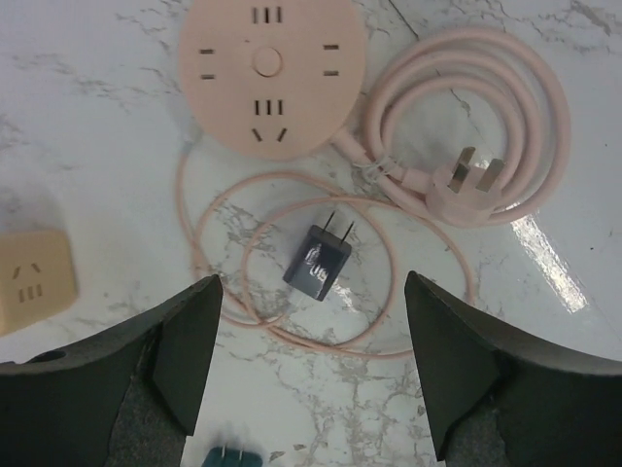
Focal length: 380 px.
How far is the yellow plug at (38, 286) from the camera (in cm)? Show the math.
Real size ~ 5.6 cm
Opposite edges: (38, 232), (38, 320)
Size in the image = 320 - 232 = 88 px
Depth = focal length * real size / size in the image = 380 * 5.6 / 88 = 24.2 cm
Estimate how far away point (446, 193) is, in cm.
19.8
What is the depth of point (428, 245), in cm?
23.5
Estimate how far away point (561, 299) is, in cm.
23.2
